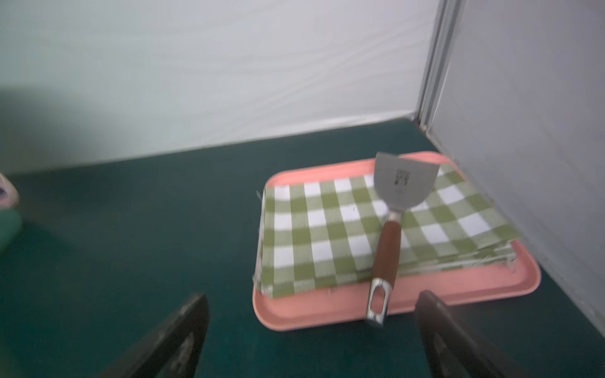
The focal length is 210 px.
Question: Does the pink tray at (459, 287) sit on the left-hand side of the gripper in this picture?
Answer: no

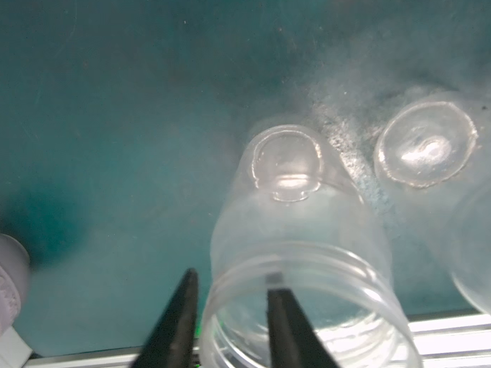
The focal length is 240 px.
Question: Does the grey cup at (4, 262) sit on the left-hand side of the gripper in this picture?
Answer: yes

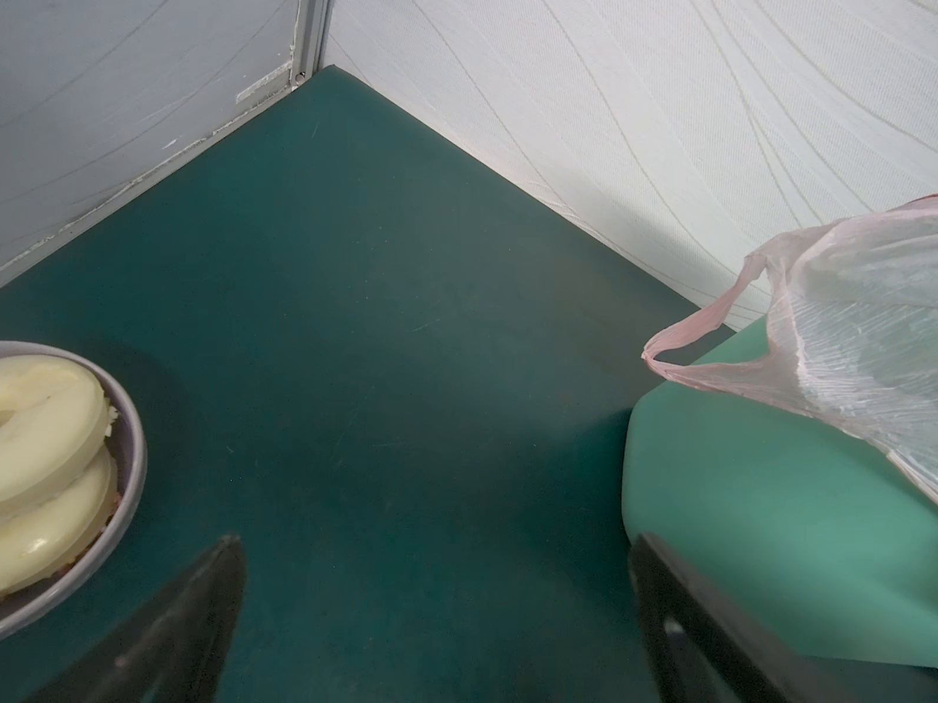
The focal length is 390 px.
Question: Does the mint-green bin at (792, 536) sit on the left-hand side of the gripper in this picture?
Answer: no

